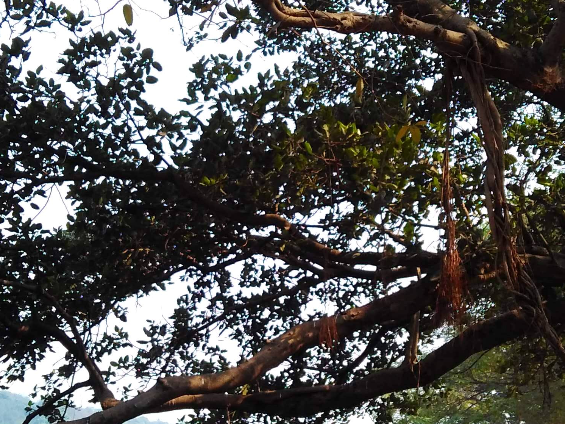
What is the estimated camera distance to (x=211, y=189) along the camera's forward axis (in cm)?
874

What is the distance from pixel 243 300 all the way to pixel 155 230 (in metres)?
2.21

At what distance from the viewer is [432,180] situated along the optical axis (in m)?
9.11

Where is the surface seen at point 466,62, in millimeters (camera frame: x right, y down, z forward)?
(1421, -1148, 7202)

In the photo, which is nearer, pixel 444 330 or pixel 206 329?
pixel 206 329

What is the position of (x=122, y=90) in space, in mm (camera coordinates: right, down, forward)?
(-1490, -1124, 8634)

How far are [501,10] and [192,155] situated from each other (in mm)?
3909

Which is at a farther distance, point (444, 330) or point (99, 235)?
point (444, 330)

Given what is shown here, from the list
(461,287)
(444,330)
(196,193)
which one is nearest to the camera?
(461,287)

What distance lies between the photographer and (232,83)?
881 centimetres

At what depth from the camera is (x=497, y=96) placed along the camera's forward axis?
11.1 metres

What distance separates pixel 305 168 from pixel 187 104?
4.21ft

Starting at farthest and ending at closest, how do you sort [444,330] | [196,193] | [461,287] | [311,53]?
[444,330]
[311,53]
[196,193]
[461,287]

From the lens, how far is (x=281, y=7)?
6338 millimetres

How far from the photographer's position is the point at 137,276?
30.6ft

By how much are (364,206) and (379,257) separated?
29.7 inches

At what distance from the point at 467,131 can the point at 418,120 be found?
7.09 ft

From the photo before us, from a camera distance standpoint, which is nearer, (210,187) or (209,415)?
(210,187)

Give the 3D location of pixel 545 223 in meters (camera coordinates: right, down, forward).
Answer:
(3.20, 0.15, 11.28)

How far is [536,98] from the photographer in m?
9.78

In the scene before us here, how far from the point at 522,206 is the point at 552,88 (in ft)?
6.36

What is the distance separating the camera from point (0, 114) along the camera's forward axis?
26.8 ft

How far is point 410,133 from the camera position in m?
6.37
